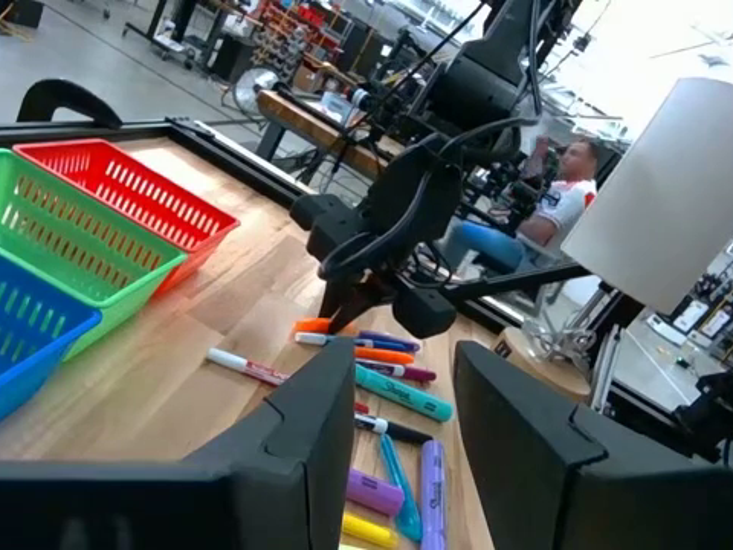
required vertical TCP shift to the teal marker at <376, 382>, wrist frame	down by 185mm
the red basket at <84, 161> vertical offset from gripper line, tool frame	up by 4mm
finger-to-green basket at <64, 236> gap	352mm
the teal marker at <376, 382> horizontal offset from tool tip	left by 4mm
depth reading for the red basket at <84, 161>	444mm
